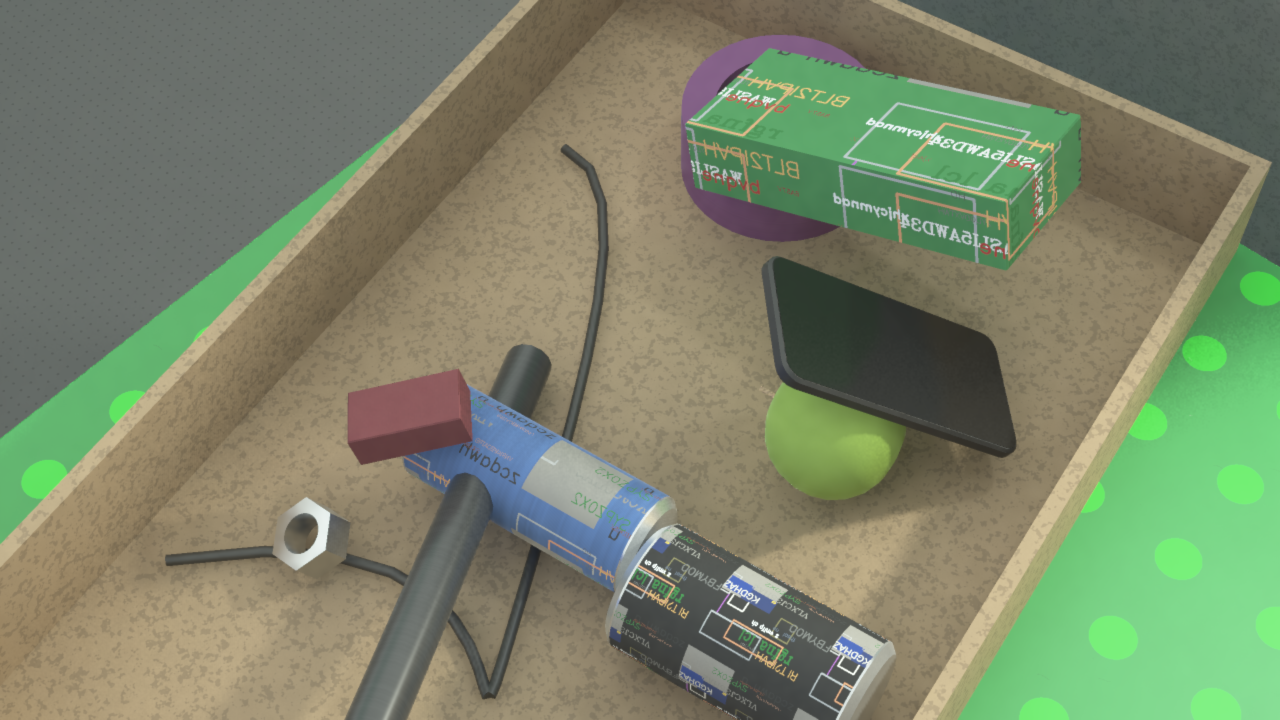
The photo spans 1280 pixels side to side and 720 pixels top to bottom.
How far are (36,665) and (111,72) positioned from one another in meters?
1.481

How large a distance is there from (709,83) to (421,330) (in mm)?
212

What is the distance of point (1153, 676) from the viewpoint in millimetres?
899

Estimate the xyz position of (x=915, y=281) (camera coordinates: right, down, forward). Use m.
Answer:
(0.151, -0.043, 1.031)

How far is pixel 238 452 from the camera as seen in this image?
0.973 metres

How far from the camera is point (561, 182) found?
1.075 m

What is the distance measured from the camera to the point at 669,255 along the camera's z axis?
1044 mm

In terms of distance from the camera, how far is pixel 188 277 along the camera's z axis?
6.828 feet

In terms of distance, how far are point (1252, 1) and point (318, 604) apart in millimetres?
752

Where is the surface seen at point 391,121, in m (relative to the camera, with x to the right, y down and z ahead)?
(-0.292, -0.280, 2.209)

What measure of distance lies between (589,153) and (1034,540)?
0.370 m

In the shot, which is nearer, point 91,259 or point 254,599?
point 254,599

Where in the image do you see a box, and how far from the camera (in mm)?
(888,155), 925 mm

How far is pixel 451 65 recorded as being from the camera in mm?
2259

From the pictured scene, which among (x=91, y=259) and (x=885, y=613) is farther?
(x=91, y=259)

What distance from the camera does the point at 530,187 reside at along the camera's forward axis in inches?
42.23

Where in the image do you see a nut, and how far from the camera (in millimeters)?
(298, 532), 930 millimeters

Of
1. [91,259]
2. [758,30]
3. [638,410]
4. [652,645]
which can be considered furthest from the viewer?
[91,259]

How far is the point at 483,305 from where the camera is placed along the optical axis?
1025mm
